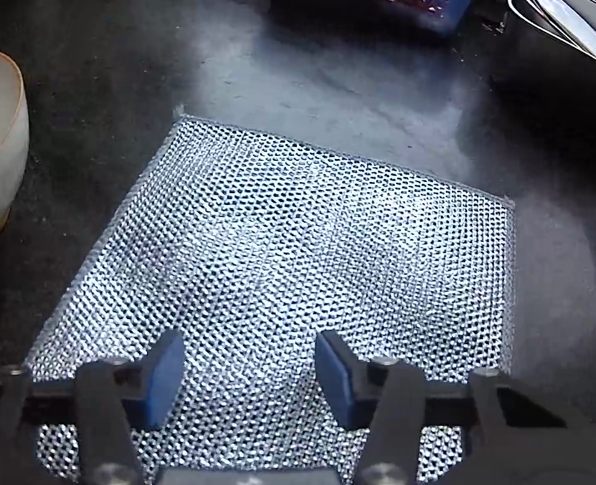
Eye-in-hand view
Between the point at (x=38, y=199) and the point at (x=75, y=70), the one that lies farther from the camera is the point at (x=75, y=70).
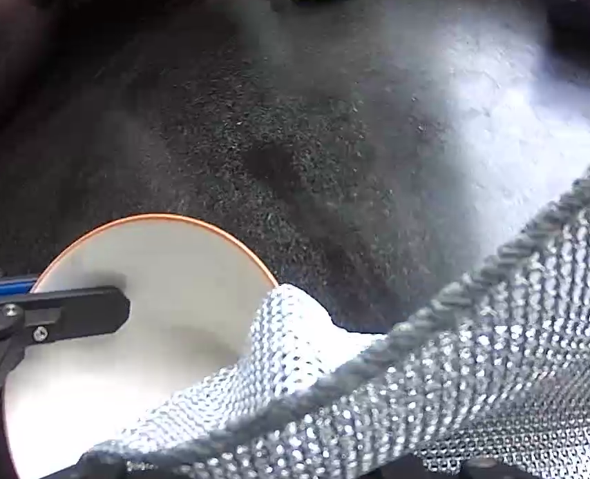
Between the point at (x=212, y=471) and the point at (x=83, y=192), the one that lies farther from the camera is the point at (x=83, y=192).
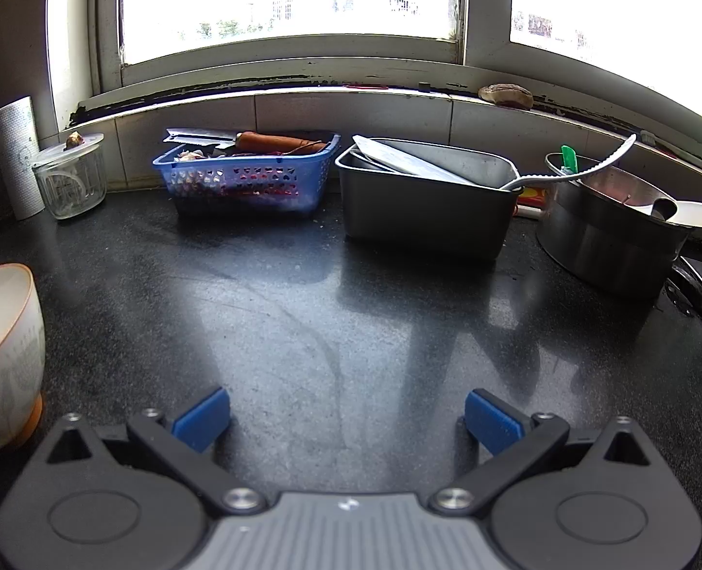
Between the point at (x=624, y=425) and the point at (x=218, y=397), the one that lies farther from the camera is the point at (x=218, y=397).
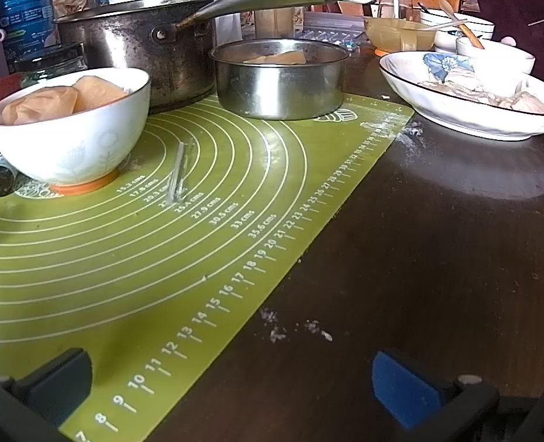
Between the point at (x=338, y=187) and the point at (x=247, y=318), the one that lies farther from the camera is the point at (x=338, y=187).
